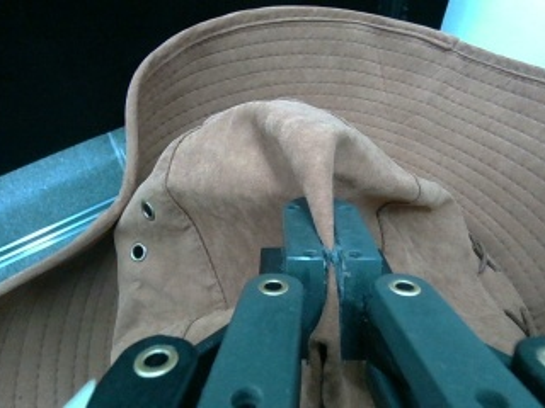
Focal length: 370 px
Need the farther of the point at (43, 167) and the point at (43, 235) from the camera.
The farther one is the point at (43, 167).
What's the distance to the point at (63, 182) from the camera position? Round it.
Somewhere near 1.4 m.
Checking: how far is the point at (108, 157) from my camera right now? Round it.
I'd say 1.5 m.
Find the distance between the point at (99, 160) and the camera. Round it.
About 1.5 m from the camera.
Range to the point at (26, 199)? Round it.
Its depth is about 1.4 m.
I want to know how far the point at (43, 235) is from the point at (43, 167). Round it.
About 0.4 m, straight-line.
